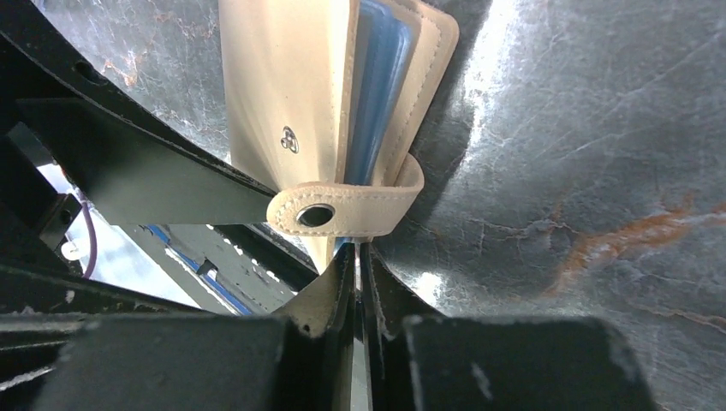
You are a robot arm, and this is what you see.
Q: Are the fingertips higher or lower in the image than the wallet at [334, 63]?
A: Lower.
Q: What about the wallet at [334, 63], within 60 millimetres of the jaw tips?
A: No.
